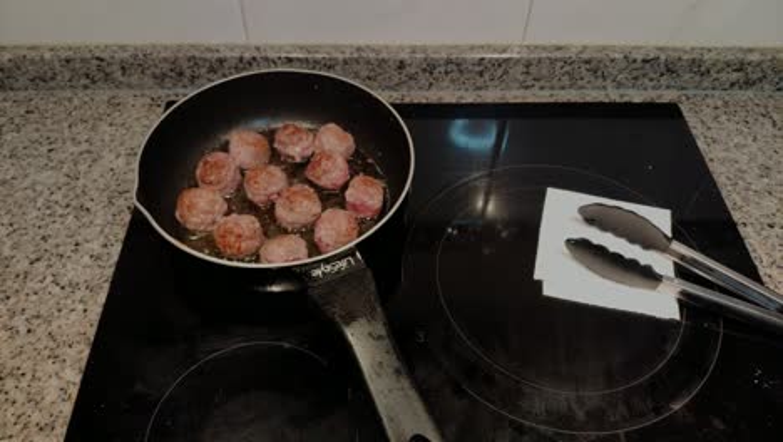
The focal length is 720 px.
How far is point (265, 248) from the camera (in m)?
0.552
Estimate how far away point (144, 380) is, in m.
0.511
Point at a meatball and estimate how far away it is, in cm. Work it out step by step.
Position in the image: (199, 208)
Edges: (176, 210), (226, 206)
Apparent size = sqrt((226 - 176)**2 + (210 - 206)**2) = 50 px
True size ~ 4.0 cm
Depth = focal length * true size / apparent size = 720 * 4.0 / 50 = 57.6 cm
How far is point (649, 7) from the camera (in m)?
0.674
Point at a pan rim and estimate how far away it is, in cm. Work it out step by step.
Position in the image: (291, 263)
Edges: (134, 193), (415, 156)
Apparent size = sqrt((415 - 134)**2 + (193 - 156)**2) = 283 px
True size ~ 20.2 cm
Depth = focal length * true size / apparent size = 720 * 20.2 / 283 = 51.4 cm
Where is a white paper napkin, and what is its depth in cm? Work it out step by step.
Position in the image: (586, 280)
Edges: (541, 221), (678, 308)
Apparent size = sqrt((678 - 541)**2 + (308 - 221)**2) = 162 px
True size ~ 13.1 cm
Depth = focal length * true size / apparent size = 720 * 13.1 / 162 = 58.2 cm
